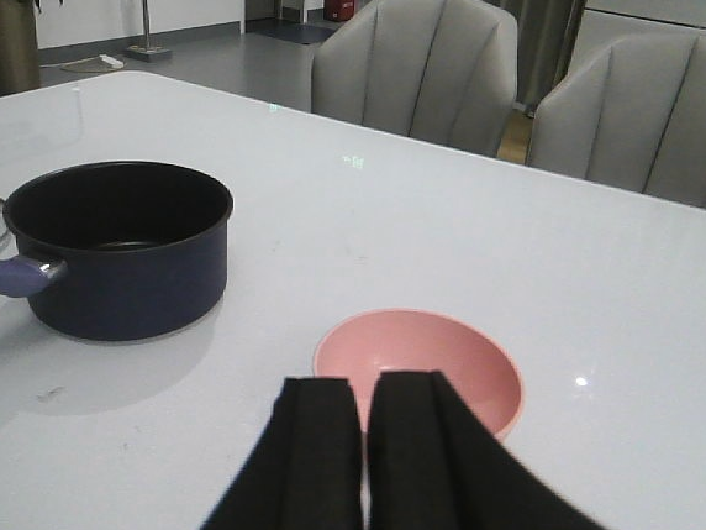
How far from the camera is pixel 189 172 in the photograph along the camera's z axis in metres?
0.57

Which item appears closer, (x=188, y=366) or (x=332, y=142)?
(x=188, y=366)

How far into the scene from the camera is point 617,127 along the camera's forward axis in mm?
1235

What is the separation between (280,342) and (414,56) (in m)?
1.09

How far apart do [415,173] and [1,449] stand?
23.89 inches

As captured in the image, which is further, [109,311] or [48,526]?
[109,311]

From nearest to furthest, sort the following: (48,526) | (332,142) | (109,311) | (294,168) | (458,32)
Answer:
(48,526) → (109,311) → (294,168) → (332,142) → (458,32)

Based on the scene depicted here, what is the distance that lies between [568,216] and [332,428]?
2.397 feet

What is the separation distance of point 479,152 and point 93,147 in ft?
2.63

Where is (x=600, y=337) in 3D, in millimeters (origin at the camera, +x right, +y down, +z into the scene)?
(221, 65, 548)

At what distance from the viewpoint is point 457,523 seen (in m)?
0.08

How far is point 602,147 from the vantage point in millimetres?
1250

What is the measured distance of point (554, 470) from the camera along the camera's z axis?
0.41 meters

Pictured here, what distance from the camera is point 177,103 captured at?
39.66 inches

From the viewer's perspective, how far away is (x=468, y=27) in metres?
1.35

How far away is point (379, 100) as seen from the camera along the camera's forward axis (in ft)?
4.77

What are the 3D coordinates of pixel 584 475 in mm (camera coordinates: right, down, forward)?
(152, 138, 407)

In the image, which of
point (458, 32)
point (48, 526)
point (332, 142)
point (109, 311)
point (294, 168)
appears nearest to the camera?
point (48, 526)

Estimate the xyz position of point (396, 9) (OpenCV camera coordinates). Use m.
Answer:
(0.101, -0.589, 1.396)

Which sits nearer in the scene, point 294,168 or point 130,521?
point 130,521

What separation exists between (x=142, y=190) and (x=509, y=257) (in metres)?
0.38

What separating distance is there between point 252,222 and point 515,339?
1.013 feet

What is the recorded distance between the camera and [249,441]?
0.40 m
